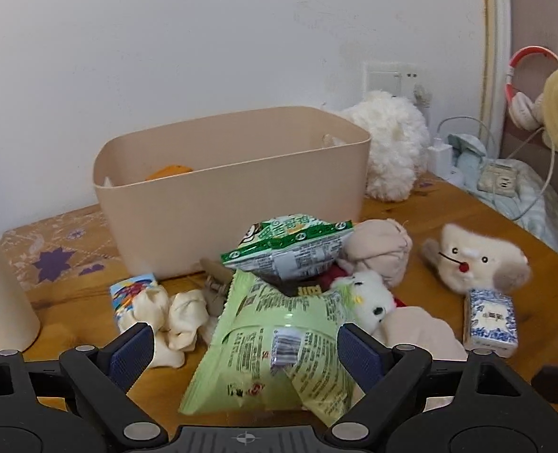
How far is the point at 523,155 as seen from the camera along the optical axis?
2.252 ft

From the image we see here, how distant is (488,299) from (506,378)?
0.240 m

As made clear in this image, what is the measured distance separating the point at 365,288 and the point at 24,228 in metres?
0.525

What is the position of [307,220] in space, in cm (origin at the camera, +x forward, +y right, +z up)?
(28.4, 2.3, 0.5)

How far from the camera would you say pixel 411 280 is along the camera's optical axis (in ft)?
1.106

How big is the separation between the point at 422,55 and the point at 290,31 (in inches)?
12.20

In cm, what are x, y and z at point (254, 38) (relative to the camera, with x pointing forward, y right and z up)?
(51.1, -3.4, 30.5)

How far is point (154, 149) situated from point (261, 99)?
21.2 cm

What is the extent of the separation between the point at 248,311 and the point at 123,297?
15.0 centimetres

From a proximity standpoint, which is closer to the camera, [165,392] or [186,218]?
[165,392]

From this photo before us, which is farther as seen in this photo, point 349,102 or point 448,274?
point 349,102

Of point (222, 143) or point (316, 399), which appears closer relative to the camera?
point (316, 399)

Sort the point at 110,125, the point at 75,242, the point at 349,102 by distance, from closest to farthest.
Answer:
the point at 75,242 < the point at 110,125 < the point at 349,102

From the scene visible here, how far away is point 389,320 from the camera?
0.690 feet

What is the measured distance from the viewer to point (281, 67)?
0.552 metres

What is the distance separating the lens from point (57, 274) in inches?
14.26

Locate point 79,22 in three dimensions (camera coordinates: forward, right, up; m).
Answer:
(0.392, -0.282, 0.307)

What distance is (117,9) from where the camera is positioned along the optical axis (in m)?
0.407

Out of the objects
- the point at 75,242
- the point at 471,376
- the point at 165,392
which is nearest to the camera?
the point at 471,376

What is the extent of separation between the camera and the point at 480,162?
640 millimetres

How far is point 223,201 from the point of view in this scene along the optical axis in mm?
310

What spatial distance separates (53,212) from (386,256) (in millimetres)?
517

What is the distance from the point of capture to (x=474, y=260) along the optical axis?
0.297 meters
